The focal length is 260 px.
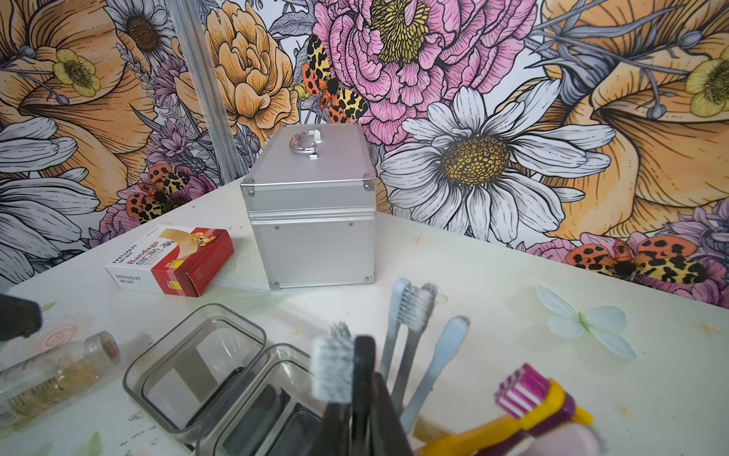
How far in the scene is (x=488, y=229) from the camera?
1.566 feet

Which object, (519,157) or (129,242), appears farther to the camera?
(129,242)

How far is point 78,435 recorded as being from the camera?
244 mm

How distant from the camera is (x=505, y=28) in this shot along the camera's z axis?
0.333 metres

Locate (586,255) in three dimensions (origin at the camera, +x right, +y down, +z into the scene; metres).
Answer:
(0.377, 0.027, 0.421)

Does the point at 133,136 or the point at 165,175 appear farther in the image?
the point at 165,175

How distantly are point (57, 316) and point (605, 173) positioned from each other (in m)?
0.783

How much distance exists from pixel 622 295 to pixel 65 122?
93.6 cm

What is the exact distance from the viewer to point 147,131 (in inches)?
21.63

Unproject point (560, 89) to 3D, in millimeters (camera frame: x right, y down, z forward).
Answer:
(266, -182, 335)

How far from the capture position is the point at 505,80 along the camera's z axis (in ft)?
1.174

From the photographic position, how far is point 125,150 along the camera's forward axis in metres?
0.528

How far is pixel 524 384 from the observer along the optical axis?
3.90 inches

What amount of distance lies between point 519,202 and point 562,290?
0.141 m

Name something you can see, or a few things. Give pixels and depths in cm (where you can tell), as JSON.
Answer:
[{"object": "red-and-white bandage box", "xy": [174, 258], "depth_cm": 37.2}, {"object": "small glass bottle", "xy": [51, 374]}, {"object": "yellow-handled toothbrush", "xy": [524, 402], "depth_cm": 10.0}]

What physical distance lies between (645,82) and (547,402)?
0.401 metres

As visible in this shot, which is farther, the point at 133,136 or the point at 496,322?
the point at 133,136

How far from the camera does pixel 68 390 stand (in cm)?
25.9
